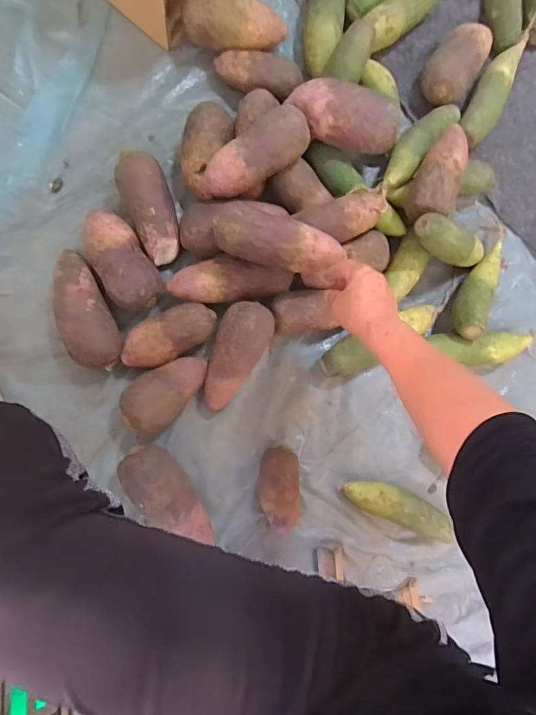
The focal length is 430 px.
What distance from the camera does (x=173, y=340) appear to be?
1.984 feet

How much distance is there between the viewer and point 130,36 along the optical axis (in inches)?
27.19

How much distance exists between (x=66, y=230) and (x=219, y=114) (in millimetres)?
285

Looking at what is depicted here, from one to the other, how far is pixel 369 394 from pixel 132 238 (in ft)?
1.437

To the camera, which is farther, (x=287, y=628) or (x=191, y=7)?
(x=191, y=7)

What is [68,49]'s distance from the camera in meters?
0.672

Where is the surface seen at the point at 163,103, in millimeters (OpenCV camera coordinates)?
(-165, -401, 689)

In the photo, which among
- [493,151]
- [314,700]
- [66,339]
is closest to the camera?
[314,700]

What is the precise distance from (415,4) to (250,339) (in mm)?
620

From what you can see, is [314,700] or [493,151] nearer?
[314,700]

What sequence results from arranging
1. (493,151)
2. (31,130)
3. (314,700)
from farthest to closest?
1. (493,151)
2. (31,130)
3. (314,700)

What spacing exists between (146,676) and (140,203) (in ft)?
1.795

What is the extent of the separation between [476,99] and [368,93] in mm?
253

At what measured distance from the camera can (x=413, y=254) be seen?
0.670m

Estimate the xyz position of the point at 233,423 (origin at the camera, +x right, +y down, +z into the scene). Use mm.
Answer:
(-54, 104, 667)

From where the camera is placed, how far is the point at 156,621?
0.964 ft

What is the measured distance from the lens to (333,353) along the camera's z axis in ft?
2.160

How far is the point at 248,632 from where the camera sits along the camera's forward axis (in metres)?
0.318

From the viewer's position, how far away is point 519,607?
0.210 m

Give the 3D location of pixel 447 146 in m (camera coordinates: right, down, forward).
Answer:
(0.264, -0.310, 0.643)

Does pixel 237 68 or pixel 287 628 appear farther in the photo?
pixel 237 68

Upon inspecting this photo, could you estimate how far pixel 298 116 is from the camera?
0.588 metres

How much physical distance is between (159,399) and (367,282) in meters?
0.311
